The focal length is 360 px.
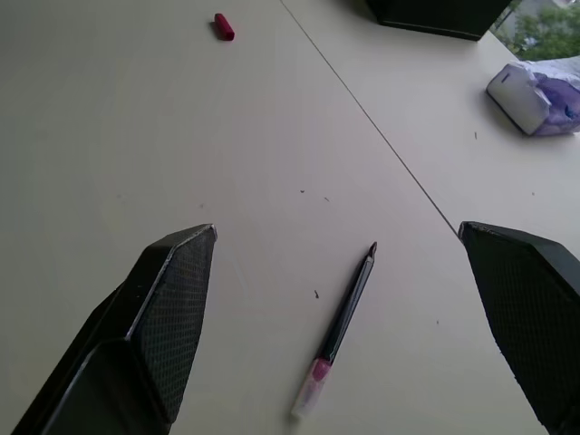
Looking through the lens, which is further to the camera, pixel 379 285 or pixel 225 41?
pixel 225 41

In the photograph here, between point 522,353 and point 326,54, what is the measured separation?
1.352 feet

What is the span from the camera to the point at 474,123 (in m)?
0.437

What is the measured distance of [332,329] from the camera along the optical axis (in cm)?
22.2

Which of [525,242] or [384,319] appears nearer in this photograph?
[525,242]

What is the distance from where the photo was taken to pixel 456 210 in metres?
0.334

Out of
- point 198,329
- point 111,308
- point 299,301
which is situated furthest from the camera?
point 299,301

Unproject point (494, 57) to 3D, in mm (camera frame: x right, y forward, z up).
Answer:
(335, 564, 255)

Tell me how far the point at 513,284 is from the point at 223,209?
0.201 meters

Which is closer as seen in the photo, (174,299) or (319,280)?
(174,299)

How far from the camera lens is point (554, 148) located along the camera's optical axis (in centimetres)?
45.7

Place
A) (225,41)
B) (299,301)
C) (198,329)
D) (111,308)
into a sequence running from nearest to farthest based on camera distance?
(111,308)
(198,329)
(299,301)
(225,41)

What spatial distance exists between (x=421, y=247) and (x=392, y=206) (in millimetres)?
44

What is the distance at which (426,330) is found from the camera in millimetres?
246

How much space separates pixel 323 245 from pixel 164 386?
204 mm

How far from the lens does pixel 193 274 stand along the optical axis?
0.282ft

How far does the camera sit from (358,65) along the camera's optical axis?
42.9 centimetres

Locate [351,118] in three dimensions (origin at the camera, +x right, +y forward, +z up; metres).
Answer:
(0.069, 0.371, 0.103)

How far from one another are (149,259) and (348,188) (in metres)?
0.252

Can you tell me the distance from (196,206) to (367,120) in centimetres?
21.8

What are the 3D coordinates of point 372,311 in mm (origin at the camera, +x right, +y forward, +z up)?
(60, 243, -64)

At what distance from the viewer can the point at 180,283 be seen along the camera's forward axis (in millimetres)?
77

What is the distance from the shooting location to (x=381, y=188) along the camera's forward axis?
0.323 metres
